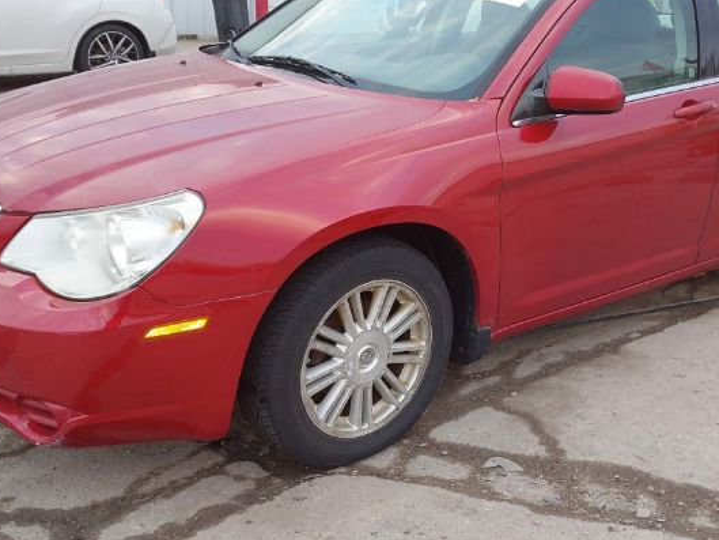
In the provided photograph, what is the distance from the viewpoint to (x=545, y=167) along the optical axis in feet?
10.2

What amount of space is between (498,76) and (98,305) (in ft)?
4.94

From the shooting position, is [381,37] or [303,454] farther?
[381,37]

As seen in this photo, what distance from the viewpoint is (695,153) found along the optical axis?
11.8ft

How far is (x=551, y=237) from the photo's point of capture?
322 centimetres

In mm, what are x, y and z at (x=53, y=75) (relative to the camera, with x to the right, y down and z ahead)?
(-3231, -2059, 9932)

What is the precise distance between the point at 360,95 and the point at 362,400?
995 mm

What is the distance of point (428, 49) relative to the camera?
10.8 ft

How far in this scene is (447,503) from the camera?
277cm

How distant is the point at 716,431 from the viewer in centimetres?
318

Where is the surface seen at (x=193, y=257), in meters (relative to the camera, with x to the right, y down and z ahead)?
(-0.43, -0.03, 2.45)

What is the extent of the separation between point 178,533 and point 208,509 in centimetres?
13

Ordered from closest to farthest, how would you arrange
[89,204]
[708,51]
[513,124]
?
[89,204]
[513,124]
[708,51]

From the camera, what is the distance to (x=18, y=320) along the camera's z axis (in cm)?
242

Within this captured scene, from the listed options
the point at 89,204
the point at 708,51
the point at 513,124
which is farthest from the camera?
the point at 708,51

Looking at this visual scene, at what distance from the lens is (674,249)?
3735 millimetres

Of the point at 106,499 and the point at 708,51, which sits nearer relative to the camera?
the point at 106,499

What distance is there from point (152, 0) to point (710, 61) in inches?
272

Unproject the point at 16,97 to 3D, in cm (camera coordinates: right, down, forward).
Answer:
(-127, -64, 348)

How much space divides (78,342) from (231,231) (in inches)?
18.8

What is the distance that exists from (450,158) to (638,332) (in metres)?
1.60

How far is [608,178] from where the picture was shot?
3.31 metres
